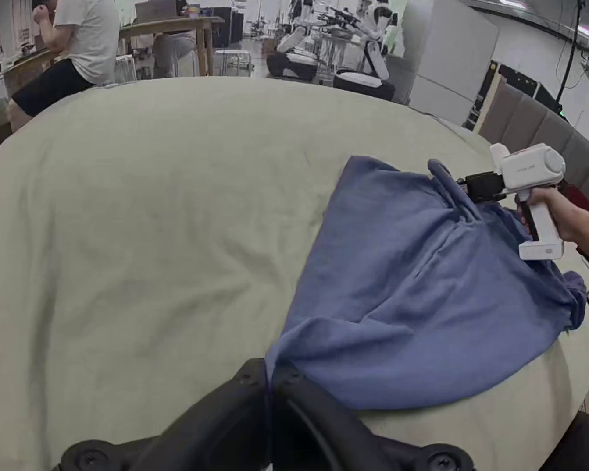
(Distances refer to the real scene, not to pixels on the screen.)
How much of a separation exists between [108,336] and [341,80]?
3102 mm

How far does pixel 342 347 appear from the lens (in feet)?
0.513

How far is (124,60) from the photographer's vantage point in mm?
1799

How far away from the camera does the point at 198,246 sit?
0.232 metres

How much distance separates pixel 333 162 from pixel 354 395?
34.7 cm

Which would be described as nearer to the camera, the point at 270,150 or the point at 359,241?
the point at 359,241

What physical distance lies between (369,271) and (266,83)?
795 mm

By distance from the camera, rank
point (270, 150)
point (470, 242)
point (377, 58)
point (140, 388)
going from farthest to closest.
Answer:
point (377, 58)
point (270, 150)
point (470, 242)
point (140, 388)

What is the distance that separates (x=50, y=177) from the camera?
0.271 metres

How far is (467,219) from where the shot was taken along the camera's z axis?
323mm

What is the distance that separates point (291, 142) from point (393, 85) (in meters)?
2.915

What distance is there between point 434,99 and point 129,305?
3617 mm

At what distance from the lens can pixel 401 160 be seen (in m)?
0.483

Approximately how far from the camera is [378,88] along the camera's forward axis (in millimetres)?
2468

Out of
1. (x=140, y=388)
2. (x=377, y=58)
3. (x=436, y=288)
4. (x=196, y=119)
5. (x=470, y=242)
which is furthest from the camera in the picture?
(x=377, y=58)

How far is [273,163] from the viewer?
36.7cm

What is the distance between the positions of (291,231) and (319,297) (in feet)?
0.315

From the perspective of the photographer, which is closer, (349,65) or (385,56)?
(385,56)

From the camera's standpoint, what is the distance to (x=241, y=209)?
28.0cm

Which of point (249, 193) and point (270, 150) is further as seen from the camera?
point (270, 150)

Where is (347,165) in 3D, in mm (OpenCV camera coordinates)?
(80, -104, 363)

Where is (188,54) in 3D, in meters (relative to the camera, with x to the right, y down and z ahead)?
(-0.950, -1.781, 1.872)

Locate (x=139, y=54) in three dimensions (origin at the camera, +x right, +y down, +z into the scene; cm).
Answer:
(-159.1, -202.9, 190.1)
